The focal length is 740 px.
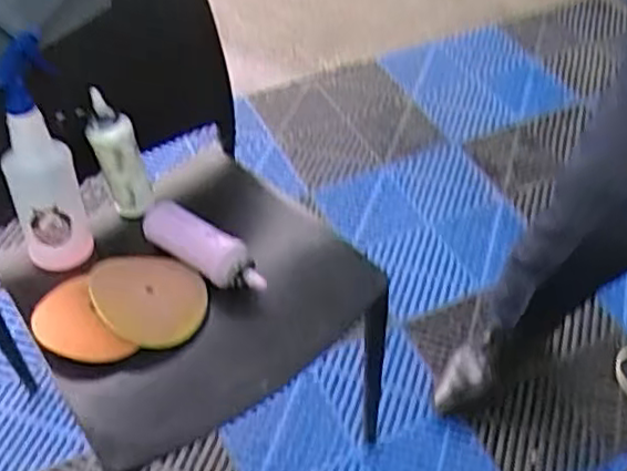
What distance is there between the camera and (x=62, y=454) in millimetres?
1350

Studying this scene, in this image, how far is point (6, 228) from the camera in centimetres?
99.5

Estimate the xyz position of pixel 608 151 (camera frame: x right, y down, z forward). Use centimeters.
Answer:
(32.3, -9.2, 81.7)

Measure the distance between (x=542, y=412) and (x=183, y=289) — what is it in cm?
73.6

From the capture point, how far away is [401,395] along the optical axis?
141.1cm

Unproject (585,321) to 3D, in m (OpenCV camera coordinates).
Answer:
(0.531, 0.168, 1.469)

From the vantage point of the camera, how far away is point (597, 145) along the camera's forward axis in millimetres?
835

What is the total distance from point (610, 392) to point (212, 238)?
0.838m

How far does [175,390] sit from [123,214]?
0.352 m

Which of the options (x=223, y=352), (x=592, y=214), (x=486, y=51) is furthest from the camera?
(x=486, y=51)

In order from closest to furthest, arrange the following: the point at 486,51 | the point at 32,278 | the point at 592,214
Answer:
1. the point at 592,214
2. the point at 32,278
3. the point at 486,51

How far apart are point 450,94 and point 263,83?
0.823m

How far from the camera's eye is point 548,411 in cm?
136.3

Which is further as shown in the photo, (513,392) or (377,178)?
(377,178)

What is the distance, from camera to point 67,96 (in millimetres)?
1023

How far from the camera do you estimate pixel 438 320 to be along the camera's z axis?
59.85 inches

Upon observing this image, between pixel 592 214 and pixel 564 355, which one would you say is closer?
pixel 592 214

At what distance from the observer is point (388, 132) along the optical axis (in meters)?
2.010

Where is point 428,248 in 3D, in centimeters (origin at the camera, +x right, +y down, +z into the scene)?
(25.3, 2.9, 164.9)

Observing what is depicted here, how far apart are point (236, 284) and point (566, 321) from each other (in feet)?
2.413

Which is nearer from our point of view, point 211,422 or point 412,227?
point 211,422

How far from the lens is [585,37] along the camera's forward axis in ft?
6.771

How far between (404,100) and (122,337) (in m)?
1.353
